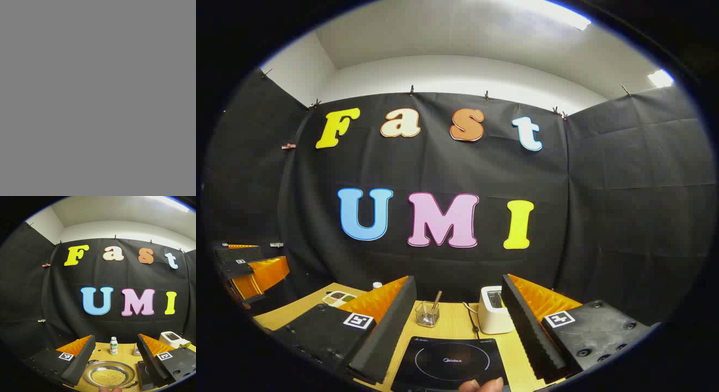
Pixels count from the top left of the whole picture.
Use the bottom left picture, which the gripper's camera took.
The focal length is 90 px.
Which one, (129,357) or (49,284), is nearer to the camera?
(129,357)

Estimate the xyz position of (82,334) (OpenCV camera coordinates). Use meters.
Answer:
(-0.186, 0.495, 0.848)

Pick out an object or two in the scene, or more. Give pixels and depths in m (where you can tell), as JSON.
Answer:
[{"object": "tabletop", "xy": [124, 354], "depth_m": 0.524}, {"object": "pot", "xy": [109, 374]}, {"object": "small bottle", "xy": [114, 345], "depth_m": 0.528}, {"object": "dark loop handle", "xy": [133, 385]}]

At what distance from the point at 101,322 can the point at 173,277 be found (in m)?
1.01

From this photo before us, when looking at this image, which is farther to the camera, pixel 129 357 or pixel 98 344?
pixel 98 344

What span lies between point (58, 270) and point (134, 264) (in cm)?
89.1

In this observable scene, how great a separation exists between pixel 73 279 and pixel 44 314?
1.869 ft

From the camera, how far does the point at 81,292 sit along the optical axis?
2.941 feet

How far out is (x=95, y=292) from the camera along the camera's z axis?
2.882ft

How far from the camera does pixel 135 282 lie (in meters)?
0.81

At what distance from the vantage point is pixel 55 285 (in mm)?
939

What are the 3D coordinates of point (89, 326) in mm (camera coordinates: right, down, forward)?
(-101, 386, 853)

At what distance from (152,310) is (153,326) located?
212 millimetres

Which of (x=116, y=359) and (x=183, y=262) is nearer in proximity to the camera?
(x=116, y=359)

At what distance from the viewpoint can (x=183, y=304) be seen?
0.66 meters

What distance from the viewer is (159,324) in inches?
28.11

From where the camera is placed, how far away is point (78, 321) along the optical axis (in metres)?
0.87

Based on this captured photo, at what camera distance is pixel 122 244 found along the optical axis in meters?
0.89
